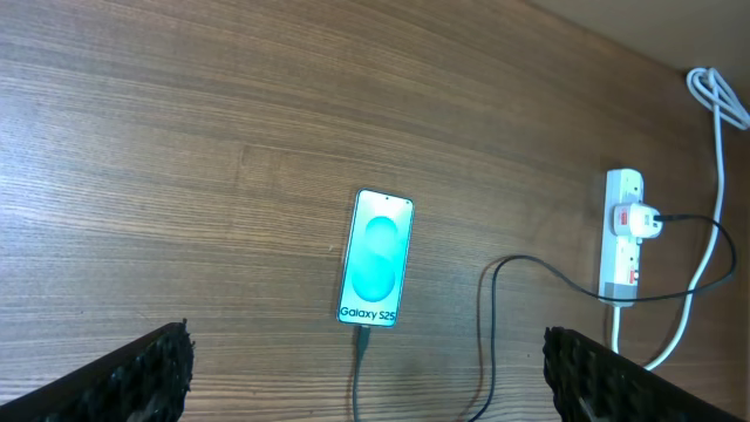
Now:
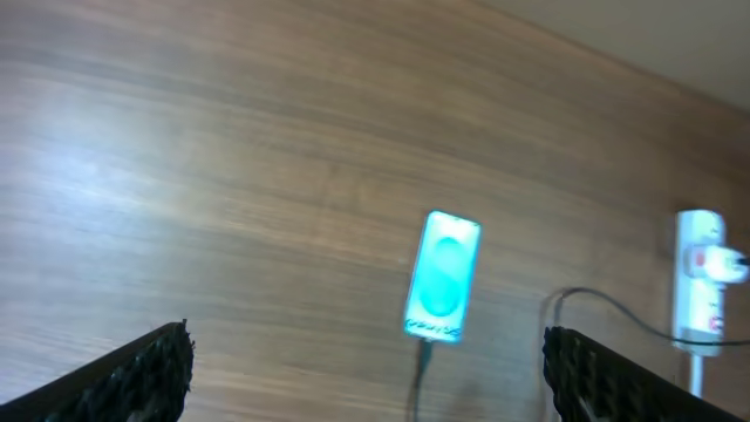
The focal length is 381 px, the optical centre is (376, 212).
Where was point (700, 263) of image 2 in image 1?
[624, 221]
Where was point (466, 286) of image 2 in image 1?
[401, 267]
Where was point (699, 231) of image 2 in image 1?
[624, 189]
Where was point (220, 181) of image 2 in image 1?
[106, 173]
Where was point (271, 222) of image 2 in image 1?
[176, 217]
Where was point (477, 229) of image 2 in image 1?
[410, 206]
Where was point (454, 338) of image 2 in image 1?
[390, 321]
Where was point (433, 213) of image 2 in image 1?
[362, 193]
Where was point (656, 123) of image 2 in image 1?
[589, 81]
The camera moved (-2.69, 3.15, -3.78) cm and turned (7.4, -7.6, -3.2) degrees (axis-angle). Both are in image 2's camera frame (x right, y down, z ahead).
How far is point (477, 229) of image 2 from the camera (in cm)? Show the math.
Same point in image 1: (410, 206)
Lens distortion: small
Without the rotation = (410, 206) rotated by (-7.4, 7.6, 3.2) degrees = (461, 259)
Shift in y = 259 - 229 = 30 px
Pixels from centre = 259 - 212 = 47 px
Depth = (focal length · move down - pixels from centre · move ahead) / shift = (381 · 3.15 - 47 · (-3.78)) / 30 = (1200.15 - (-177.66)) / 30 = 1377.81 / 30 = 45.9 cm
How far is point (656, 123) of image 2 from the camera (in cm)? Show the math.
Same point in image 1: (589, 81)
Lens distortion: small
Without the rotation = (589, 81) rotated by (-7.4, 7.6, 3.2) degrees = (658, 139)
Shift in y = 139 - 123 = 16 px
Pixels from centre = 139 - 212 = -73 px
Depth = (focal length · move down - pixels from centre · move ahead) / shift = (381 · 3.15 - (-73) · (-3.78)) / 16 = (1200.15 - 275.94) / 16 = 924.21 / 16 = 57.8 cm
